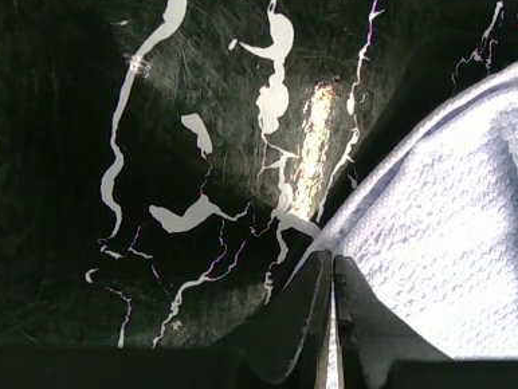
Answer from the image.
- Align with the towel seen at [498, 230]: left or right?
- right
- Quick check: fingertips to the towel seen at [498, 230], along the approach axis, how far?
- approx. 26 millimeters
